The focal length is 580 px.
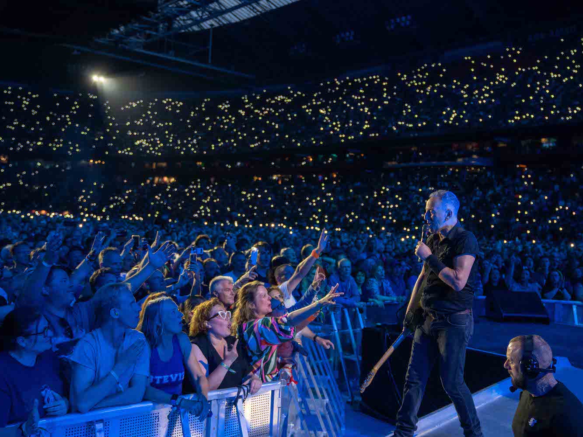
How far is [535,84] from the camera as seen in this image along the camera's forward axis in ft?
69.0

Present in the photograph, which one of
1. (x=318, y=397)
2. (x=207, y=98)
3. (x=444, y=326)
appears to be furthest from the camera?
(x=207, y=98)

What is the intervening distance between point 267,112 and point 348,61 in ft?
18.4

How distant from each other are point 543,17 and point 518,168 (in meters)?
5.60

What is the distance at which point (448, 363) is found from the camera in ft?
11.8

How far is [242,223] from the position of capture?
2918 centimetres

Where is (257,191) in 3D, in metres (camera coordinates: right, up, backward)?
(-1.80, 1.42, -30.69)

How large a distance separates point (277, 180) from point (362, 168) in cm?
547

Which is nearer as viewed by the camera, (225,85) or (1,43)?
(1,43)

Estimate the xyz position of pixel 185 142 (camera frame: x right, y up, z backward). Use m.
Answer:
(-6.27, 4.50, -34.31)

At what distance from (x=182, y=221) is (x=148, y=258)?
87.7 feet

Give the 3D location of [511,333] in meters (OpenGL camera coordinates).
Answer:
(2.88, -1.51, -7.59)

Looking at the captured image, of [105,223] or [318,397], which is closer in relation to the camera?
[318,397]

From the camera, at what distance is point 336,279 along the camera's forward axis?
774 cm

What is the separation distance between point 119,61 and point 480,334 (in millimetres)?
26393

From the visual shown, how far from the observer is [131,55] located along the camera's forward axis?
2609 centimetres

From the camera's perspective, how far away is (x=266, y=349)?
3.98m

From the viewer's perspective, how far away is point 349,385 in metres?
6.83

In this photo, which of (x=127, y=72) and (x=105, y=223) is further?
(x=127, y=72)

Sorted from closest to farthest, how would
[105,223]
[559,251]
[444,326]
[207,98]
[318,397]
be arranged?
[444,326] → [318,397] → [559,251] → [105,223] → [207,98]

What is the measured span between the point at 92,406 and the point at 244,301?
1478 millimetres

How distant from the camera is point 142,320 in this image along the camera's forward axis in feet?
12.2

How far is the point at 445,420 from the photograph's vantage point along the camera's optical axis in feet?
13.9
